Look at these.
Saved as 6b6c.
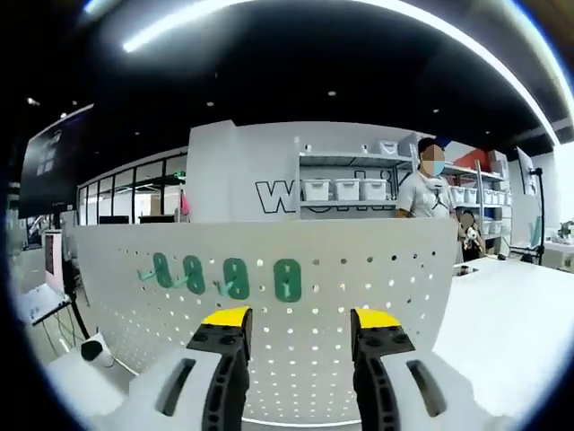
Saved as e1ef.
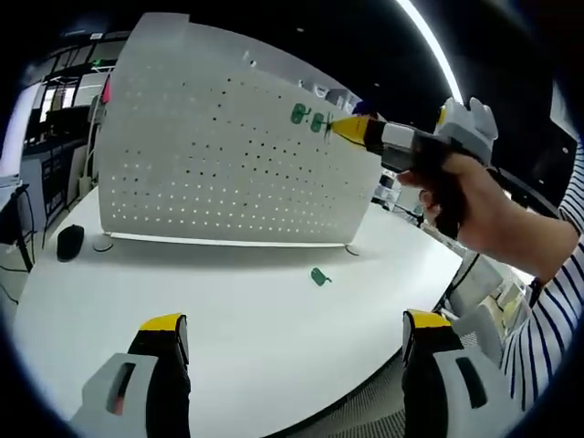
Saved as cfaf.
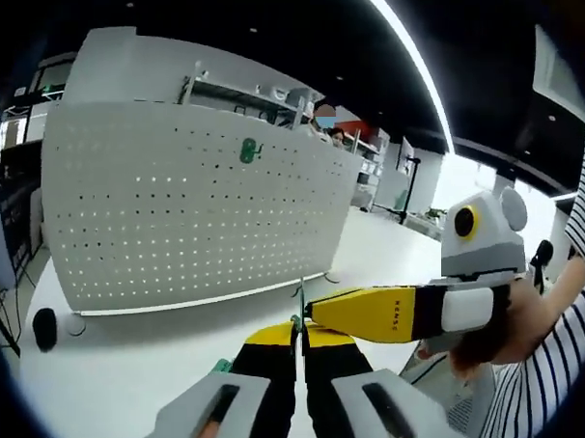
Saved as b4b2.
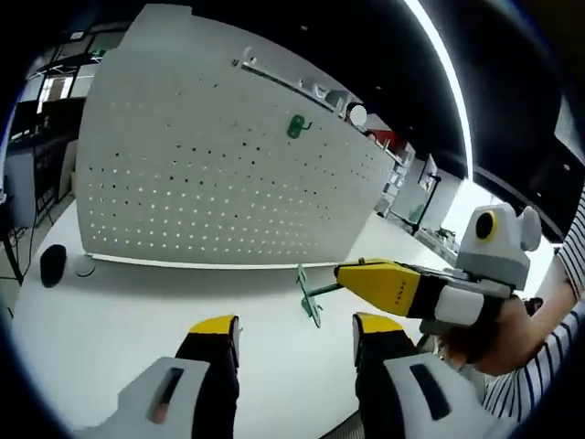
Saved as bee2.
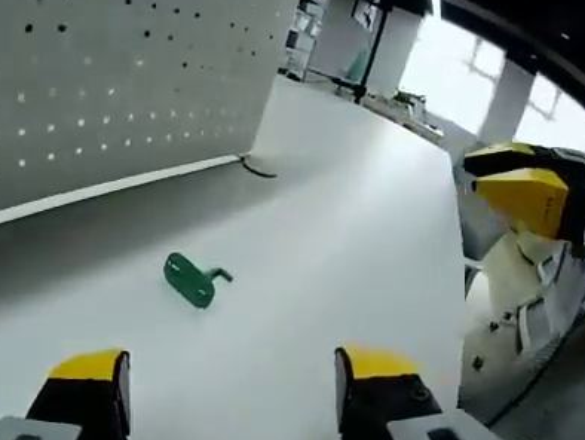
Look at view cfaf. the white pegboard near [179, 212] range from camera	297 mm
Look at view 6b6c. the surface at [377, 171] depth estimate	2636 mm
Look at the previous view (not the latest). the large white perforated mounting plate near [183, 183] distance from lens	268 mm
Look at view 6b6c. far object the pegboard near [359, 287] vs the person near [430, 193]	the person
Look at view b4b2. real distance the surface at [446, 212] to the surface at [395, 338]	5652 mm
